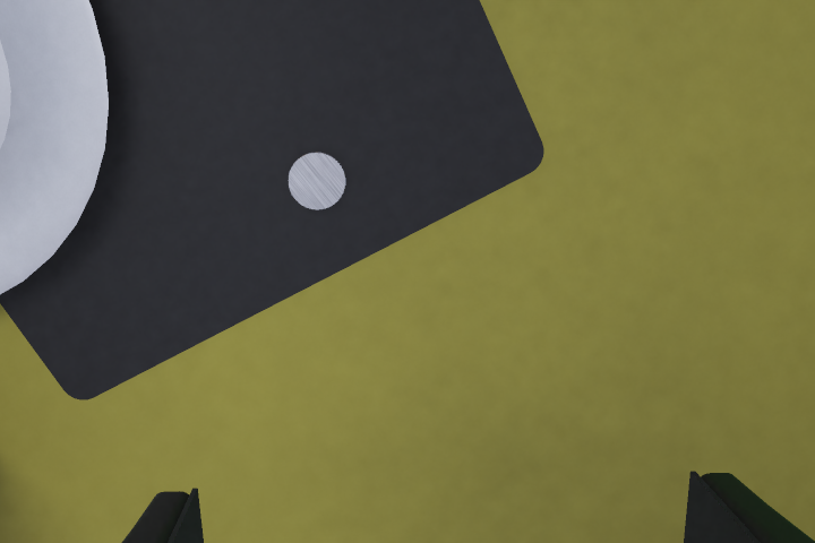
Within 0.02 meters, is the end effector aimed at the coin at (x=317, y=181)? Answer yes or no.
No.

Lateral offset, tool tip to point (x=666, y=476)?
My estimate is 0.13 meters right.

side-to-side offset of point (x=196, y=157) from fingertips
Roughly 0.08 meters left.

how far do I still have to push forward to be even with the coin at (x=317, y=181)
Estimated 0.18 meters.

